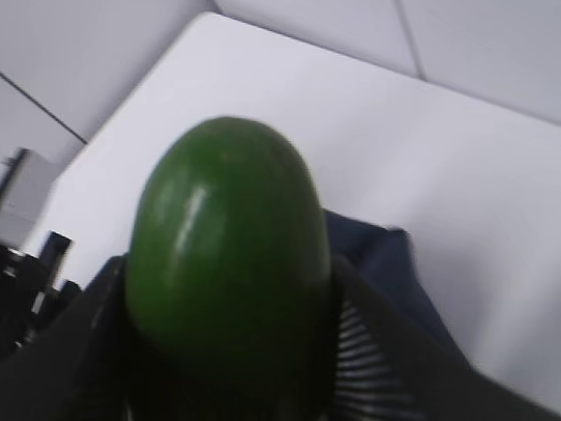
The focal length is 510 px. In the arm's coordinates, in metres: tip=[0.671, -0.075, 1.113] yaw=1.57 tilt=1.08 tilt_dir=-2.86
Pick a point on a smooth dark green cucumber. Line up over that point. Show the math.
Smooth dark green cucumber: at (228, 249)
Where the gripper would land: (227, 283)
Gap right in the image ≈ 0.016 m
Gap up in the image ≈ -0.008 m, ignoring height (the point only appears above the landing spot because of the viewpoint)
Image right, in the arm's axes = (cos(yaw), sin(yaw)) = (cos(1.57), sin(1.57)) = (0.001, 1.000)
Image up, in the arm's axes = (-sin(yaw), cos(yaw)) = (-1.000, 0.001)
Move = gap right × image right + gap up × image up = 0.016 × (0.001, 1.000) + (-0.008) × (-1.000, 0.001) = (0.008, 0.016) m
Target = tip + move = (0.671, -0.075) + (0.008, 0.016) = (0.679, -0.059) m
Length of the move = √(0.008² + 0.016²) = 0.018 m
Lined up before the move (within 0.02 m)? 0.018 < 0.02, so yes
